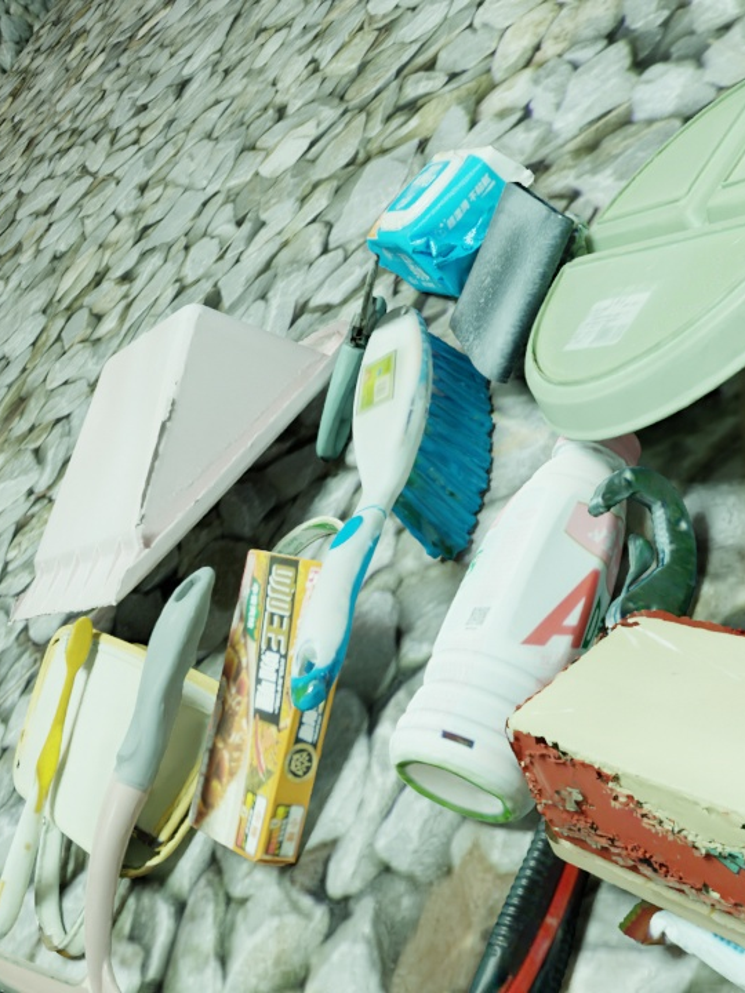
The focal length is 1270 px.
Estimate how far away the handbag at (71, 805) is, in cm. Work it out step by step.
Opposite edges: (134, 643), (67, 958)
Physical size ~ 19.3 cm
Apparent size = sqrt((134 - 67)**2 + (958 - 643)**2) = 322 px
Depth = focal length * physical size / apparent size = 1270 * 19.3 / 322 = 76.1 cm
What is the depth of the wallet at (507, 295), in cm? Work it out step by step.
Opposite edges: (549, 203), (476, 369)
Physical size ~ 10.5 cm
Apparent size = sqrt((549 - 476)**2 + (369 - 203)**2) = 181 px
Depth = focal length * physical size / apparent size = 1270 * 10.5 / 181 = 73.7 cm
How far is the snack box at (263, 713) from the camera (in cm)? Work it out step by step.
Opposite edges: (304, 558), (247, 860)
Physical size ~ 16.2 cm
Apparent size = sqrt((304 - 247)**2 + (860 - 558)**2) = 307 px
Depth = focal length * physical size / apparent size = 1270 * 16.2 / 307 = 67.0 cm
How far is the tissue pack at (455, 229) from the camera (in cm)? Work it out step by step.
Opposite edges: (491, 147), (404, 281)
Physical size ~ 10.6 cm
Apparent size = sqrt((491 - 404)**2 + (281 - 147)**2) = 160 px
Depth = focal length * physical size / apparent size = 1270 * 10.6 / 160 = 84.1 cm
